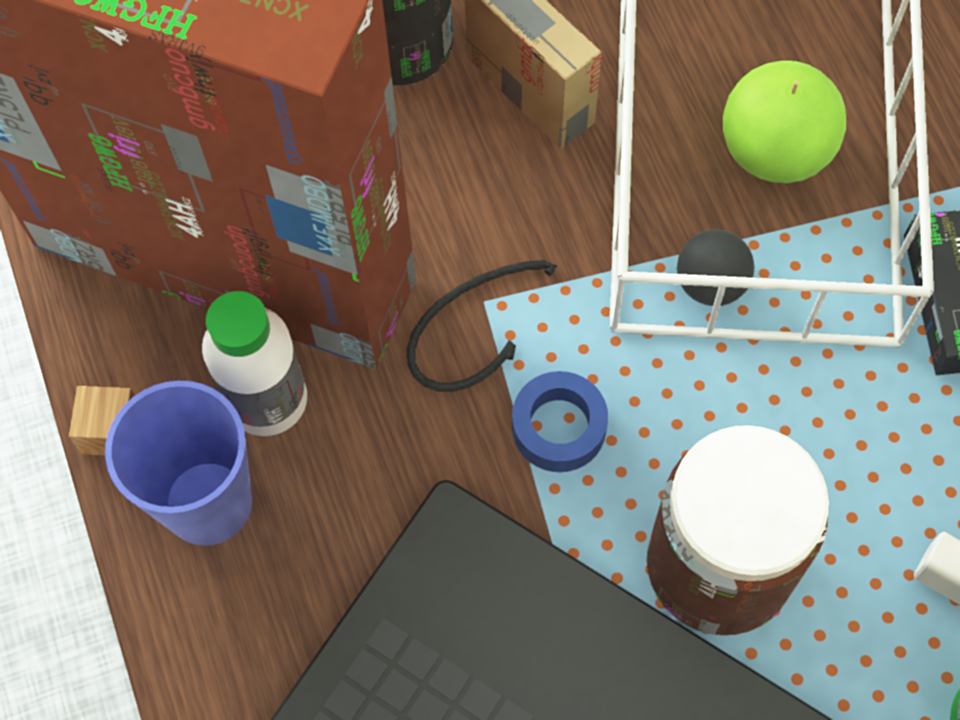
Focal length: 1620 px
Query: Depth reading at the jar at (736,529) (cm)? Return JSON.
Result: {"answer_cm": 74.1}
Query: Out of pixel (883,62) and pixel (714,623), which is closer in? Return JSON.
Result: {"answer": "pixel (714,623)"}
Query: Give the depth of the ball at (715,261) relative to the camera. I need it in cm. Return JSON.
Result: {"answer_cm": 87.7}
Query: Say the depth of pixel (202,213). I need it in cm. Return JSON.
Result: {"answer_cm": 79.2}
